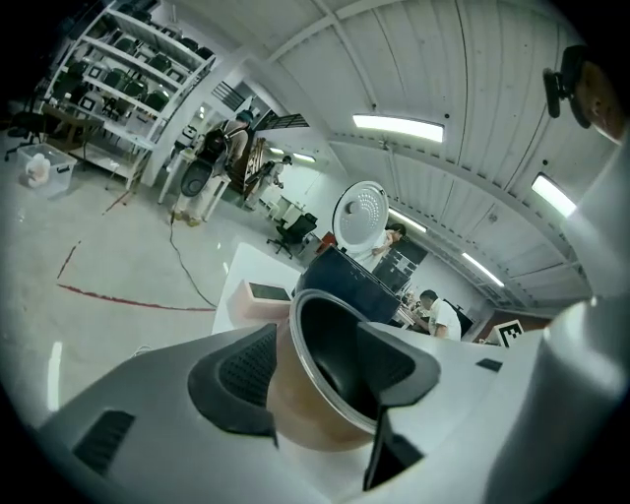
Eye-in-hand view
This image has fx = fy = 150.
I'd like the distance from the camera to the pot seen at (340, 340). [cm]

About 25.2 cm from the camera.

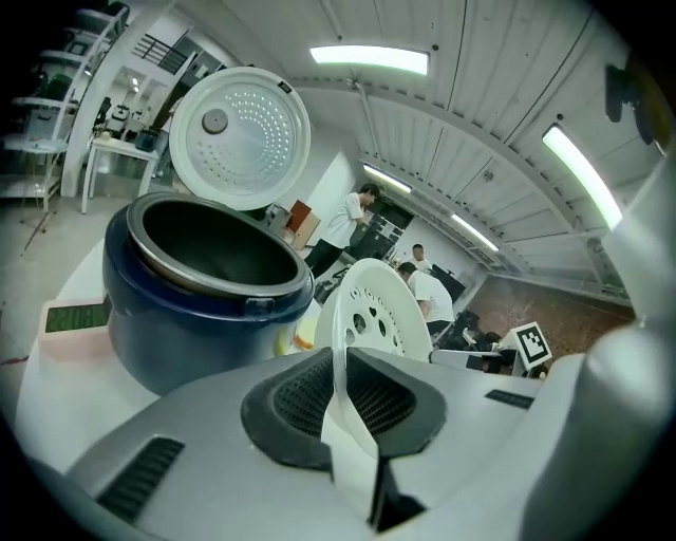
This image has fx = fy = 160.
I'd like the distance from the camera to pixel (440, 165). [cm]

About 218.1 cm from the camera.

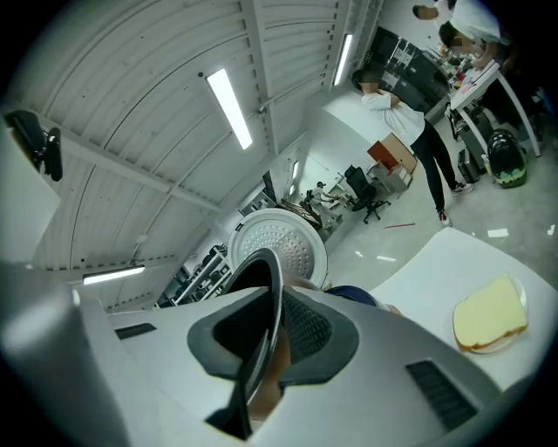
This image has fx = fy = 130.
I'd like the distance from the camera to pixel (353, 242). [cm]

About 234.2 cm from the camera.

